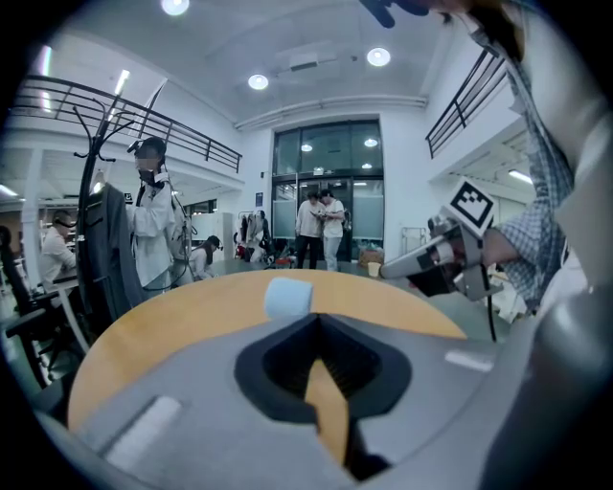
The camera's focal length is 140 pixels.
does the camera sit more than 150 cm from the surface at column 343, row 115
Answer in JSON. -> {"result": true}
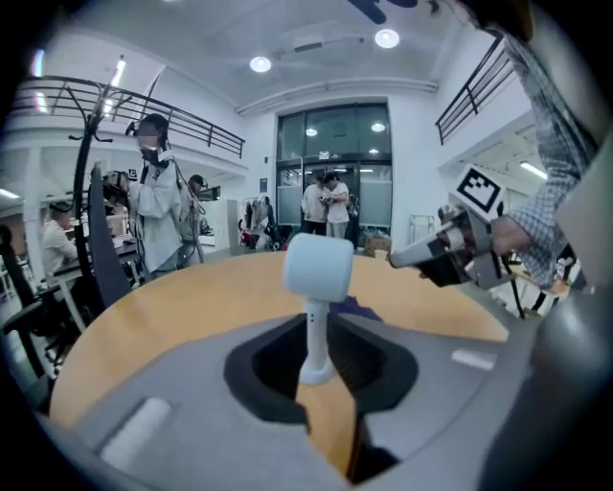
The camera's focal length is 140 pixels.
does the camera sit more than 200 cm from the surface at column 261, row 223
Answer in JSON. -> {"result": true}
